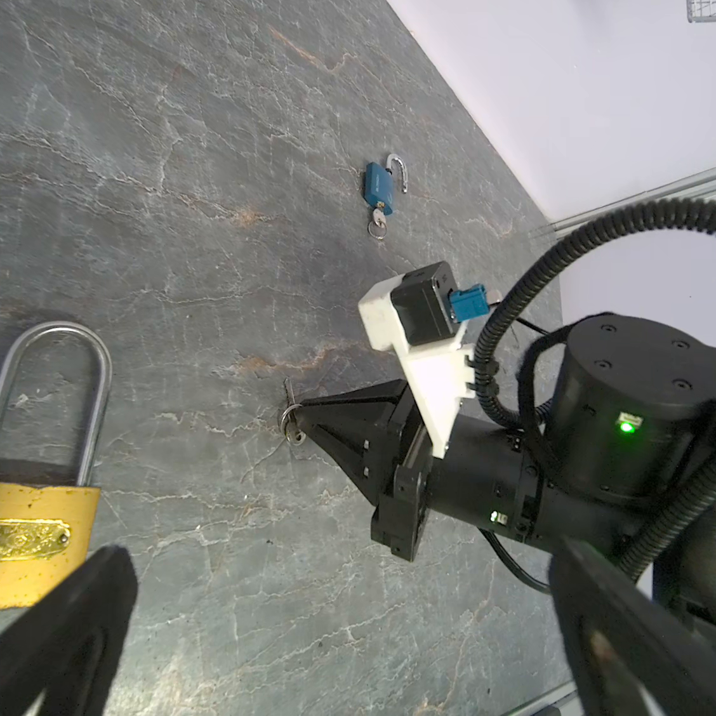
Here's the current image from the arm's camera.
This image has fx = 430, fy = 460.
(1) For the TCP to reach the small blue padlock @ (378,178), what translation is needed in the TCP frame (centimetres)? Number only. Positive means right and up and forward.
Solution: [4.9, 2.5, 36.9]
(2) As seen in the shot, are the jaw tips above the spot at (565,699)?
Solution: yes
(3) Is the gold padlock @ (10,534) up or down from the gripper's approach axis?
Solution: down
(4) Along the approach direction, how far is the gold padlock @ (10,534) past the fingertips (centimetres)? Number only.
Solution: 6.2
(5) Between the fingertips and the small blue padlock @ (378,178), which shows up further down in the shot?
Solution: the fingertips
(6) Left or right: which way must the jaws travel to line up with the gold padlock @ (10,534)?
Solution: left
